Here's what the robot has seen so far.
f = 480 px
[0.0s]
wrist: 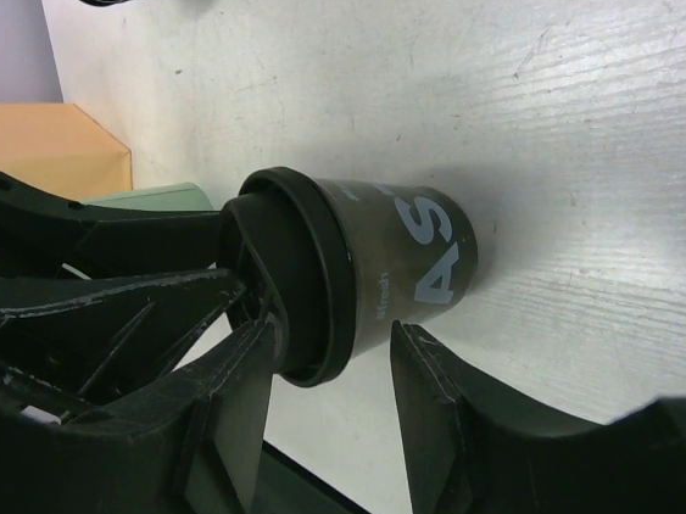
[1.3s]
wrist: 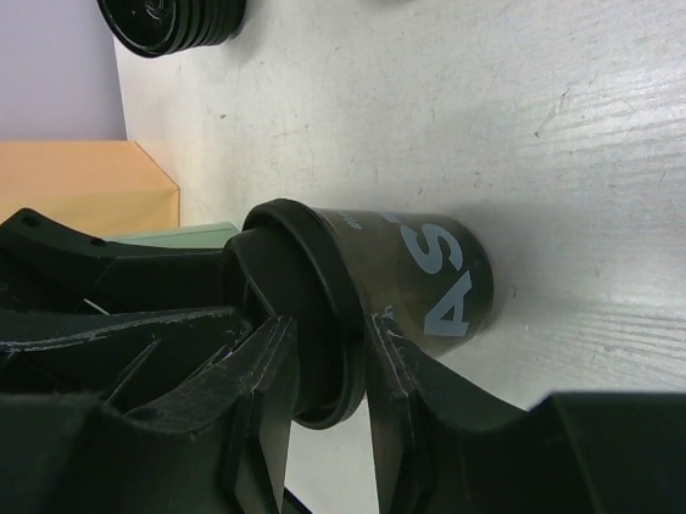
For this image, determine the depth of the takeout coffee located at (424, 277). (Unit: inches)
7.1 in
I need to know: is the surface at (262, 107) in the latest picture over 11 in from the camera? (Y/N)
Y
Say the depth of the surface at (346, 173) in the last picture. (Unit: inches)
11.8 in
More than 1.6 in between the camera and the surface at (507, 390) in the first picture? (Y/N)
Y
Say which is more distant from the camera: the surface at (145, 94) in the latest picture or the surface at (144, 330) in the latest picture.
the surface at (145, 94) in the latest picture
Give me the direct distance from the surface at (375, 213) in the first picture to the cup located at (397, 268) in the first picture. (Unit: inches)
0.9 in
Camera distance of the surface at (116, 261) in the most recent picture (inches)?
8.6 in
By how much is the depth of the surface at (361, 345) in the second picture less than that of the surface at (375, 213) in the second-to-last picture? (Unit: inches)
1.0 in
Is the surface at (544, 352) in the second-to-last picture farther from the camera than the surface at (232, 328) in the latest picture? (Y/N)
Y
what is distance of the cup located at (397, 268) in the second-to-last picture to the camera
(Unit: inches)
7.1 in
